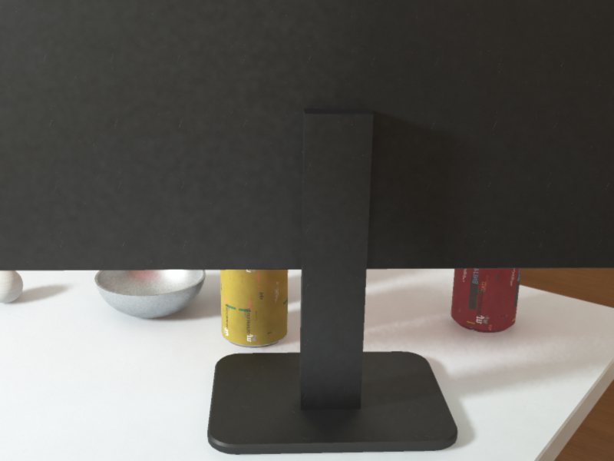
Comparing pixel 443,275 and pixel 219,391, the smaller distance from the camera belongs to pixel 219,391.
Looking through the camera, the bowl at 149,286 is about 967 mm away.
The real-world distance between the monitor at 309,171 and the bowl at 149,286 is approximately 412 mm.
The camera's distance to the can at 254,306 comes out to 816 mm.
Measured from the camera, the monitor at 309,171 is 629 mm away.
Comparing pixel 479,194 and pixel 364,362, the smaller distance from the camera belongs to pixel 479,194.
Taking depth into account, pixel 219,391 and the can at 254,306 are 117 mm apart.
